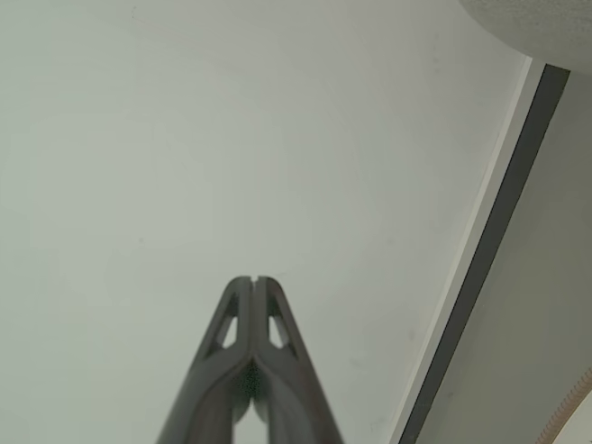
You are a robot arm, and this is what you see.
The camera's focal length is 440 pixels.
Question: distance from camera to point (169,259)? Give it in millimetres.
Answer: The depth is 714 millimetres.

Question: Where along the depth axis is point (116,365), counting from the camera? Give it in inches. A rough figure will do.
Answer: It's about 31 inches away.

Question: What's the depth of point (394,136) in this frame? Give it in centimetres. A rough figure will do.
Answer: It's roughly 68 centimetres from the lens.

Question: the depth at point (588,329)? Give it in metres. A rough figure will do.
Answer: Maybe 0.60 metres.

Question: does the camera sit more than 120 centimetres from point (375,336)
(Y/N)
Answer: N.

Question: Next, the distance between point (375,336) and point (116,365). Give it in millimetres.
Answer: They're about 500 millimetres apart.

